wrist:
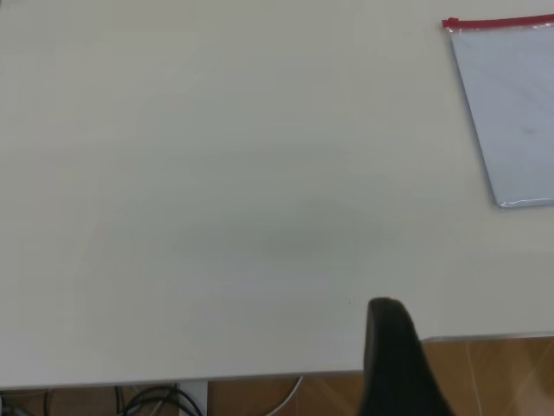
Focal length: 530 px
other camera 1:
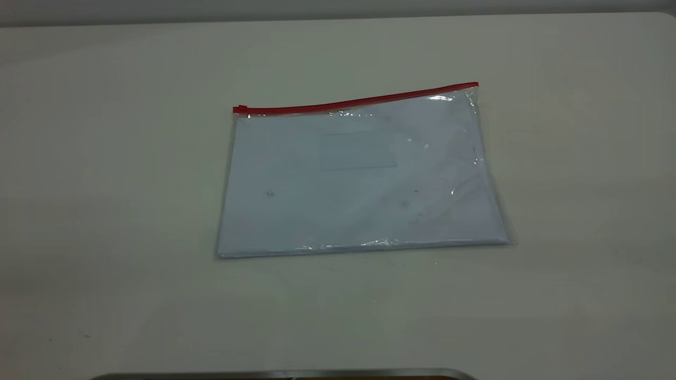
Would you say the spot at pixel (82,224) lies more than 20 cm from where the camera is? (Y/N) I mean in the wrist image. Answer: Y.
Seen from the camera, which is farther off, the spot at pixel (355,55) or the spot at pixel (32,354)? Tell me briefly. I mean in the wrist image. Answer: Farther: the spot at pixel (355,55)
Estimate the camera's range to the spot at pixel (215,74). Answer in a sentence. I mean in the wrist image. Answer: It's roughly 58.1 cm from the lens.
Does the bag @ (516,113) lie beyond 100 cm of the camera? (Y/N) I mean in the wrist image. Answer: N.
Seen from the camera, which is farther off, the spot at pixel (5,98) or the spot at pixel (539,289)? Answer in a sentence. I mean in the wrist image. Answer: The spot at pixel (5,98) is further.
